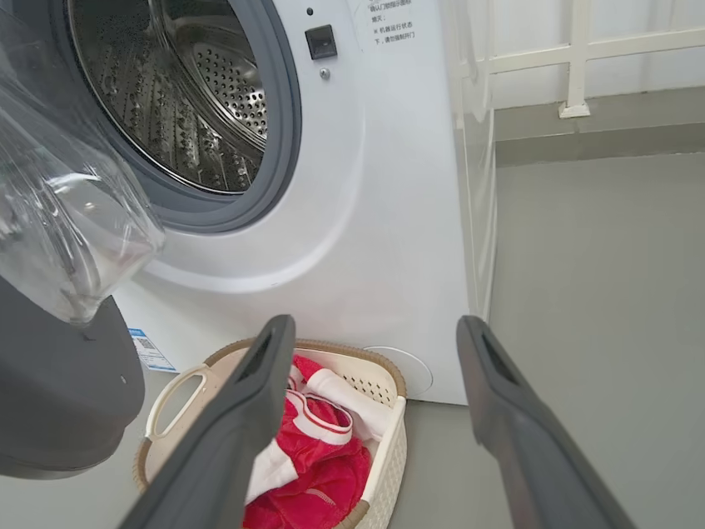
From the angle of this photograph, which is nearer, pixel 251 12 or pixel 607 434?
pixel 251 12

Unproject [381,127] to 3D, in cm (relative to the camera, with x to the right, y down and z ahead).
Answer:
(2.4, -11.2, 33.1)

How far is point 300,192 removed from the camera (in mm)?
419

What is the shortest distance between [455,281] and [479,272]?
0.092 metres

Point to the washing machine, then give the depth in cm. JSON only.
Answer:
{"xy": [371, 212], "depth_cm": 38.5}

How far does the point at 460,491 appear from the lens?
1.540 ft

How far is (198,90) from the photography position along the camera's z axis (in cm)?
71.2

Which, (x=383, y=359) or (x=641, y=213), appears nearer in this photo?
(x=383, y=359)

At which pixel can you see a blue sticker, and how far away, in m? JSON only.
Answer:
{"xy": [151, 348], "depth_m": 0.700}

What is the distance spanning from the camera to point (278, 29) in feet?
1.065

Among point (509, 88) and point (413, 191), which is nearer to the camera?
point (413, 191)

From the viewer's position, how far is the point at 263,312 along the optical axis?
53.6 cm

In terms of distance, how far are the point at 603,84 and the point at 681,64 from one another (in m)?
0.180

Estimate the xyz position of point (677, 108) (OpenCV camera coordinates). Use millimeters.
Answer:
(786, -377, 944)

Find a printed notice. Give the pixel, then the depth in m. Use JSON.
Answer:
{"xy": [387, 3], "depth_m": 0.274}

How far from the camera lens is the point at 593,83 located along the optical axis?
108.2 cm

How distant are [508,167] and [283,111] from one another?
0.850 metres

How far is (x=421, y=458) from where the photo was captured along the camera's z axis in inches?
20.14

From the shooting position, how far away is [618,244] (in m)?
0.731

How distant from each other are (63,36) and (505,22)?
3.246 ft
